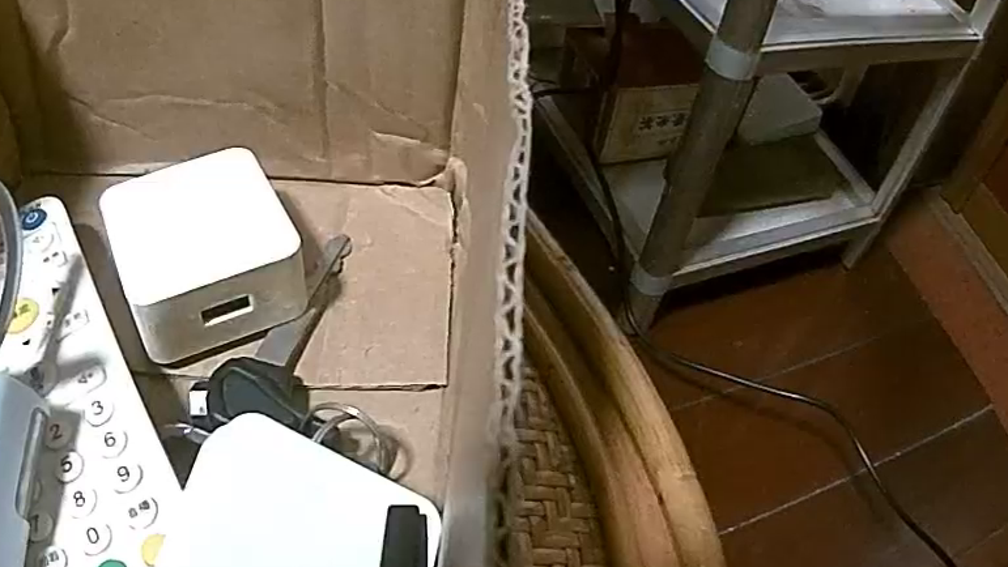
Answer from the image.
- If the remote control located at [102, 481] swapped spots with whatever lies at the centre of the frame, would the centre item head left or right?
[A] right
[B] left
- [B] left
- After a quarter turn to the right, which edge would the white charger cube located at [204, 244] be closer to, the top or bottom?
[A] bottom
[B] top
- [B] top
